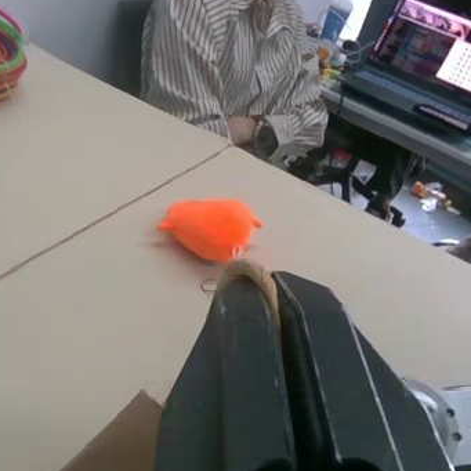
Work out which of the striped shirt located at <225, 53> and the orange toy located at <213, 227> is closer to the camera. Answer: In the depth comparison of the striped shirt located at <225, 53> and the orange toy located at <213, 227>, the closer one is the orange toy.
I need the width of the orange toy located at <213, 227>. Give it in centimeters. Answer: The real-world width of the orange toy located at <213, 227> is close to 7.8 cm.
